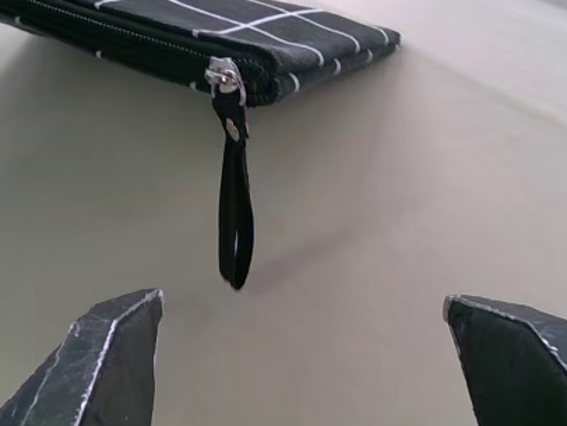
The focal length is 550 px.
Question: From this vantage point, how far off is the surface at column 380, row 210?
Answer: 20.0 centimeters

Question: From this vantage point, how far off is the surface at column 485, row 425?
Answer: 8.6 centimeters

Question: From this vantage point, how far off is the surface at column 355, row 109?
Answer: 23.2 centimeters

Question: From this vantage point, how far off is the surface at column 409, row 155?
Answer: 21.4 centimeters

